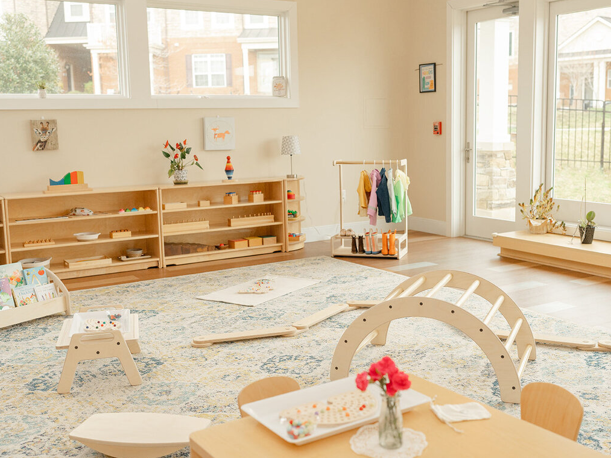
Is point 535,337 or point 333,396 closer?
point 333,396

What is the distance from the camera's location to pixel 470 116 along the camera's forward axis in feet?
23.6

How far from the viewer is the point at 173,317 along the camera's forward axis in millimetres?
4465

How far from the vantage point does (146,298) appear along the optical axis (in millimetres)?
4982

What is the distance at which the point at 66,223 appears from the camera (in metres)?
6.03

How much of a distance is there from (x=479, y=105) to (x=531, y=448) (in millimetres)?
5997

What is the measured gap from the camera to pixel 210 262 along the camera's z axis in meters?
6.32

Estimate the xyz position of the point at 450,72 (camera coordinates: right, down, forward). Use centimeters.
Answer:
(162, -175, 714)

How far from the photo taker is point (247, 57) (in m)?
6.89

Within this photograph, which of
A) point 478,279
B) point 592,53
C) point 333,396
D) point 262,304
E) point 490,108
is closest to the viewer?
point 333,396

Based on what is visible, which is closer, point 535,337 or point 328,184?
point 535,337

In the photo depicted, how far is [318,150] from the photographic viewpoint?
727 centimetres

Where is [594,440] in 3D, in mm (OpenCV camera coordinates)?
(1159, 851, 2556)

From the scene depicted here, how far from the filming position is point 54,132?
587 cm

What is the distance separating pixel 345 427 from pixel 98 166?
4.99m

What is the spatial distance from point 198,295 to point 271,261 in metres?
1.37

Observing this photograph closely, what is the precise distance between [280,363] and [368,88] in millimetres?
4721

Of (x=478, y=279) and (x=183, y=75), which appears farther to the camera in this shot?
(x=183, y=75)

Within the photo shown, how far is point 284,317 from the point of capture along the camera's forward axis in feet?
14.4

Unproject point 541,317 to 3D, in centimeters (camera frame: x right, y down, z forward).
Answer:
(155, 58, 419)

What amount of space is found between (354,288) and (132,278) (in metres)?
1.97

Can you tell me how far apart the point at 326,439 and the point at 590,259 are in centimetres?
433

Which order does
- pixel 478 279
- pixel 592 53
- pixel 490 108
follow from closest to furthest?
pixel 478 279 < pixel 592 53 < pixel 490 108
